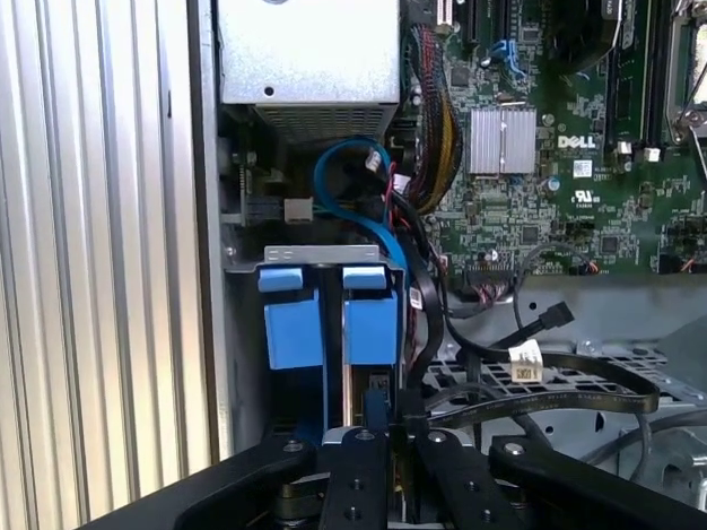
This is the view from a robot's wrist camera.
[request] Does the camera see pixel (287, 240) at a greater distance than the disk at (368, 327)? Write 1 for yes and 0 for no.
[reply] 1
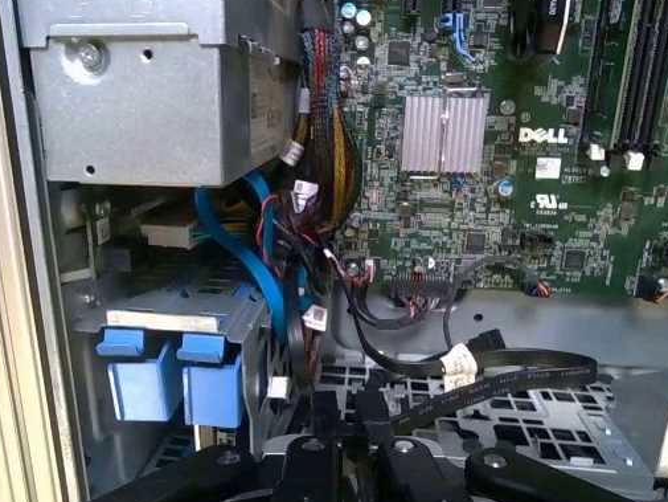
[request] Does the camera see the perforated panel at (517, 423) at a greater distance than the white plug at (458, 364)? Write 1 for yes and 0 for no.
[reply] 1
